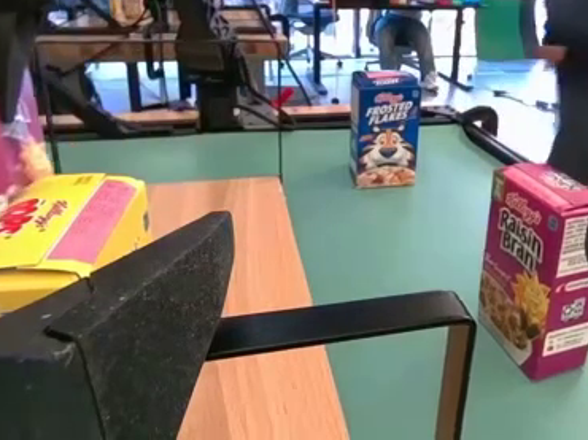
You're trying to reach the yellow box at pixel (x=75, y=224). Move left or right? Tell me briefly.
Should be left.

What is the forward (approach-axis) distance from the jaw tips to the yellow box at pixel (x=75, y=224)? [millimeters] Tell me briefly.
Close to 41 mm.

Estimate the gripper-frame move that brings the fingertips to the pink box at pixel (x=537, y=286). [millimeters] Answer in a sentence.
Move the gripper 90 mm right, 132 mm down and 173 mm forward.

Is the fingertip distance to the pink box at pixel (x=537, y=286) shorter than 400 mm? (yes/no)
yes

